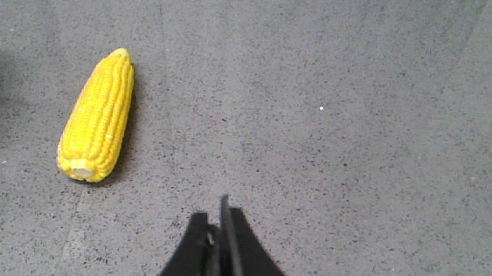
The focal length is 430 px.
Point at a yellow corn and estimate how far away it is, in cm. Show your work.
Position in the image: (88, 148)
Edges: (74, 107), (126, 120)
Apparent span = sqrt((126 - 74)^2 + (120 - 107)^2) = 54 px
True span ≈ 4.7 cm
Distance = focal length * true span / apparent span = 430 * 4.7 / 54 = 37.4 cm
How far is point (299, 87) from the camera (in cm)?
49.1
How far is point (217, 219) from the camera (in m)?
0.106
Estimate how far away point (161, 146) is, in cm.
41.8
